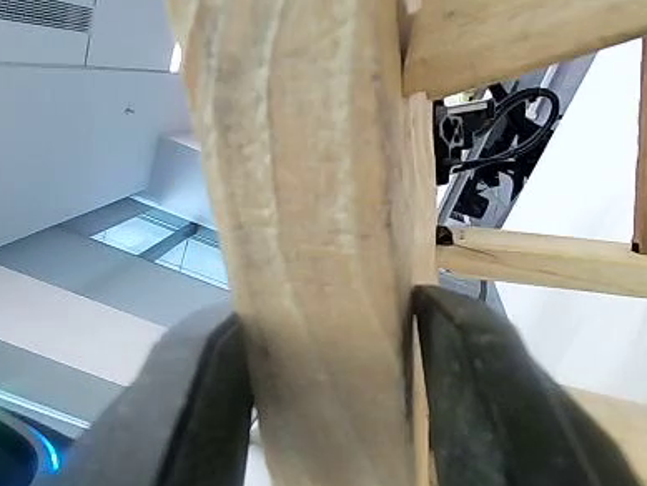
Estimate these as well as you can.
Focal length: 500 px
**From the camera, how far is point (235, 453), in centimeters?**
7.7 centimeters from the camera.

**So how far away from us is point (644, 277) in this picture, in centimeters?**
Maybe 17.1 centimeters.

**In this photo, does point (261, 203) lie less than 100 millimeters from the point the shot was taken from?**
yes

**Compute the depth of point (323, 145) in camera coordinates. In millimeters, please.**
It's about 78 millimeters away.

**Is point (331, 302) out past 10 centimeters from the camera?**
no

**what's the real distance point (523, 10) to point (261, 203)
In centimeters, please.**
About 5.5 centimeters, straight-line.

